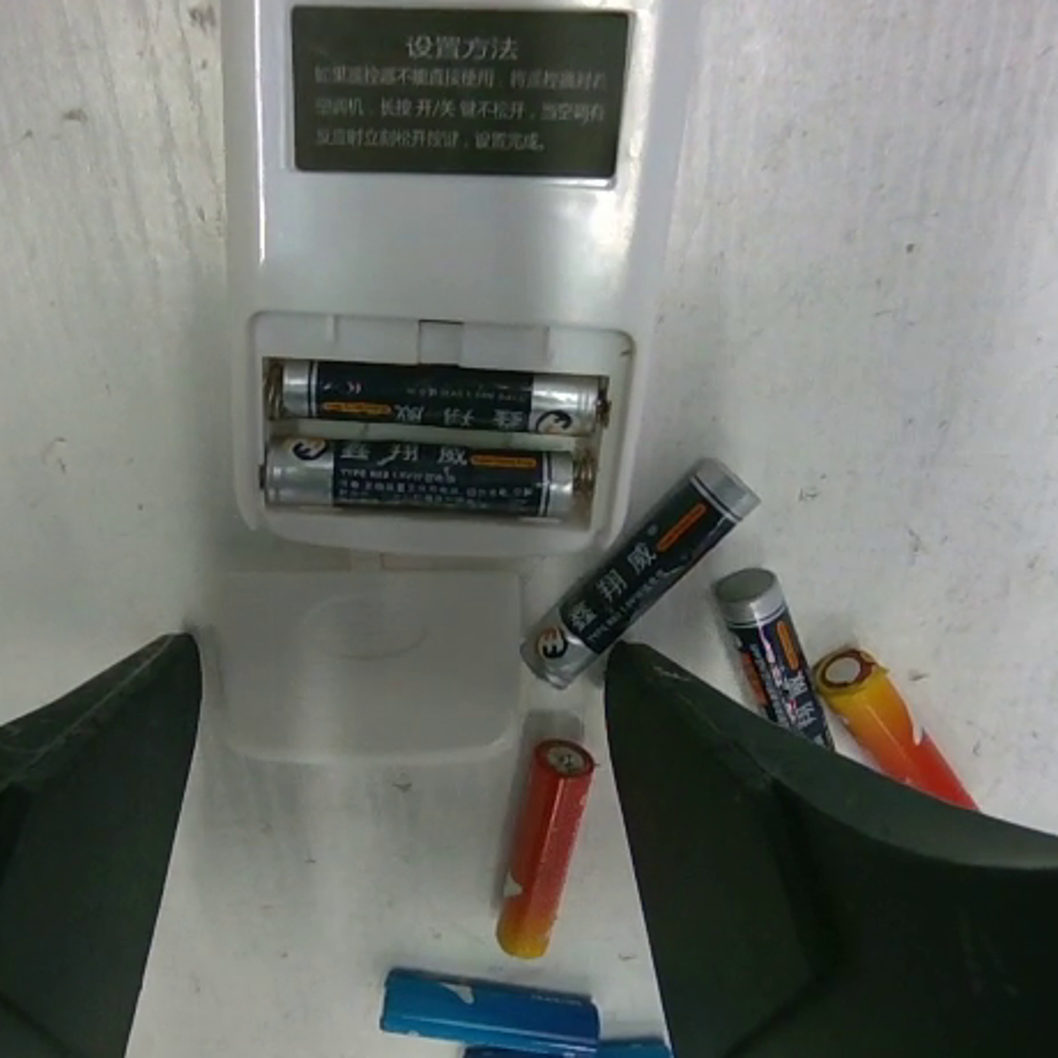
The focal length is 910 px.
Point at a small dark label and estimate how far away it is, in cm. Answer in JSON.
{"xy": [403, 90], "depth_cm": 10.0}
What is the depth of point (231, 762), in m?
0.161
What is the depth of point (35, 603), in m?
0.149
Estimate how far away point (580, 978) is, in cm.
18.0
